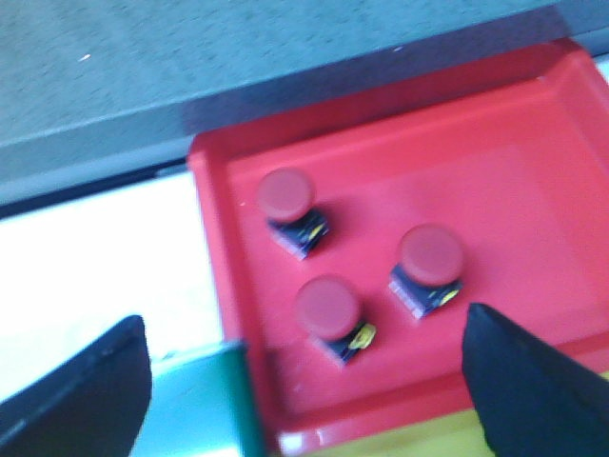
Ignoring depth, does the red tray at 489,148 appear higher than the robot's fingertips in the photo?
Yes.
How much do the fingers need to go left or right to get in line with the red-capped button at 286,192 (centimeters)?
From here, 1.3 cm left.
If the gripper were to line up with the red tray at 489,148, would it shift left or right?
From what I can see, right.
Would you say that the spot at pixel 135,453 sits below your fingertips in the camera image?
Yes.
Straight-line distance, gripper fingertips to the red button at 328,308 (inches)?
Something like 5.7 in.
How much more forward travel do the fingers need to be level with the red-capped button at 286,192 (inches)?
About 7.1 in along the axis.
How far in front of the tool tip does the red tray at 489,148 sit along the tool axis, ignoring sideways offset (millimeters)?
273 mm forward.
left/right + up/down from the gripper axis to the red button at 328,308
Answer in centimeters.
The gripper should go 1.1 cm right and 6.7 cm down.
